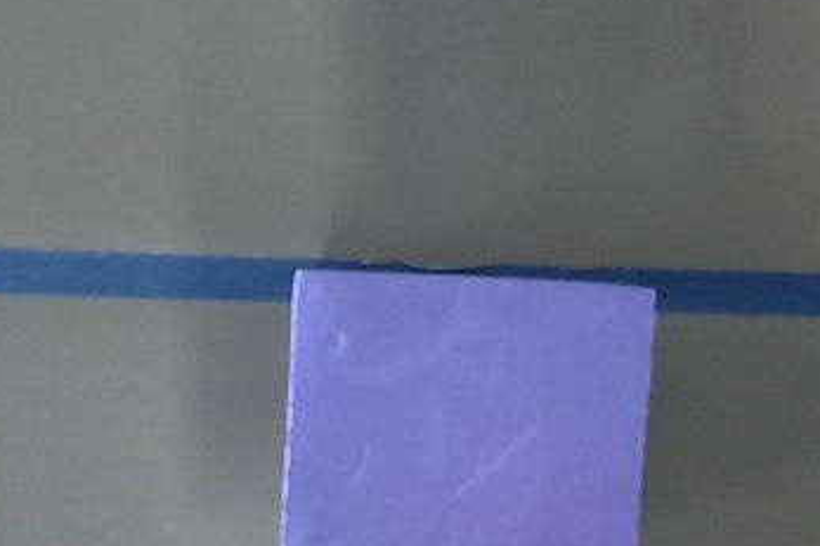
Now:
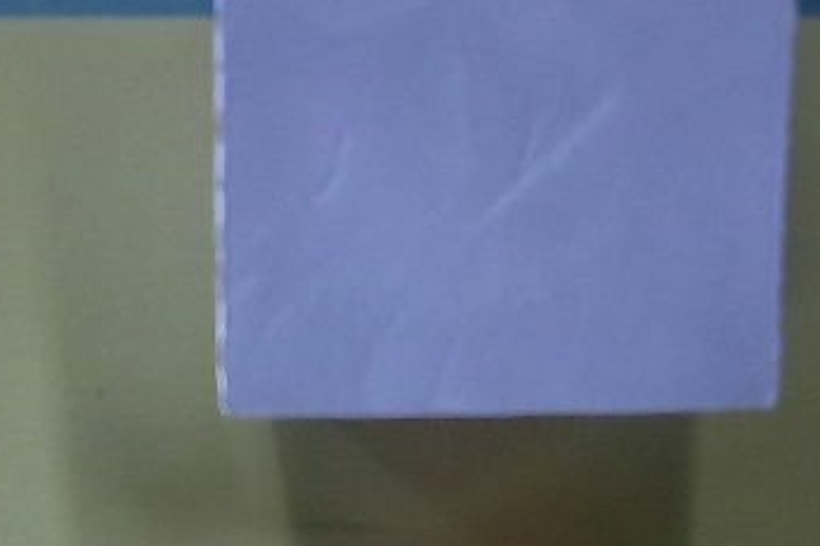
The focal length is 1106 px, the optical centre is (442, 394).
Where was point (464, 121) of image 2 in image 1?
[440, 440]
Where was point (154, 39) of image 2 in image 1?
[236, 315]
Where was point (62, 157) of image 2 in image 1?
[167, 394]
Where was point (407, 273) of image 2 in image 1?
[401, 532]
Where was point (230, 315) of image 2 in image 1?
out of view
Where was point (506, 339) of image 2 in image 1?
out of view
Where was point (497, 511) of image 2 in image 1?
out of view
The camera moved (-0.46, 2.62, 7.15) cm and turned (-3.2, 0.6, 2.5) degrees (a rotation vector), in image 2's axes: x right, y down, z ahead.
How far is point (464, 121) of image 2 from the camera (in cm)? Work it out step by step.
Match in image 1: (440, 440)
Lens distortion: small
Without the rotation = (440, 440) rotated by (3.2, -0.6, -2.5) degrees = (429, 379)
Shift in y = 379 − 121 = 258 px
Pixels from centre = 379 − 394 = -15 px
Depth = (focal length × move down − pixels from centre × move ahead) / shift = (1106 × 2.62 − (-15) × 7.15) / 258 = (2897.72 − (-107.25)) / 258 = 3004.97 / 258 = 11.6 cm
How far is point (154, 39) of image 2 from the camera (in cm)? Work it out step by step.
Match in image 1: (236, 315)
Lens distortion: small
Without the rotation = (236, 315) rotated by (3.2, -0.6, -2.5) degrees = (218, 262)
Shift in y = 262 − 39 = 223 px
Pixels from centre = 262 − 394 = -132 px
Depth = (focal length × move down − pixels from centre × move ahead) / shift = (1106 × 2.62 − (-132) × 7.15) / 223 = (2897.72 − (-943.8)) / 223 = 3841.52 / 223 = 17.2 cm
